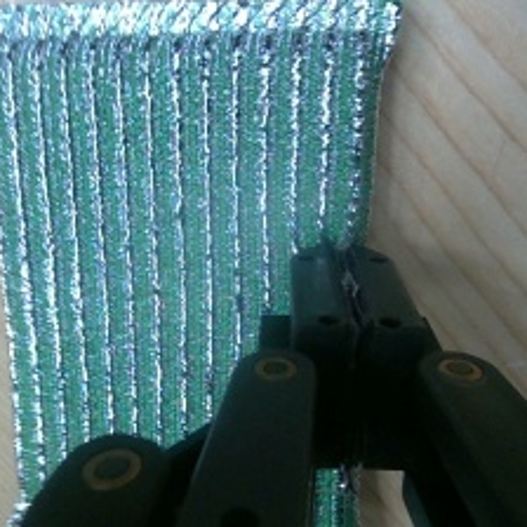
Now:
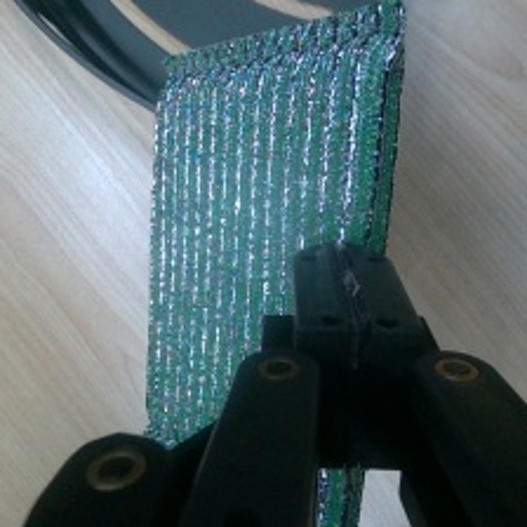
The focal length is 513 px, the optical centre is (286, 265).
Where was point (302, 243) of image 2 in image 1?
moved
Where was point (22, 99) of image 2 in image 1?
out of view
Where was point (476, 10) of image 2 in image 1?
out of view
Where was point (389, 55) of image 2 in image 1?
moved
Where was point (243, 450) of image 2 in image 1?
on the gripper
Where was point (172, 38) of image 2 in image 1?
out of view
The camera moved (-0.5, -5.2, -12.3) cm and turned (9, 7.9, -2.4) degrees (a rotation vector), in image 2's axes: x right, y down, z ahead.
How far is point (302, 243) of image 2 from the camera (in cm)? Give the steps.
Same point in image 1: it moved, so can't triangulate
Estimated depth ≈ 13.8 cm
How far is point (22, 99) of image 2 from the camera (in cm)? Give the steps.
Same point in image 1: out of view, so can't triangulate
Estimated depth ≈ 25.2 cm
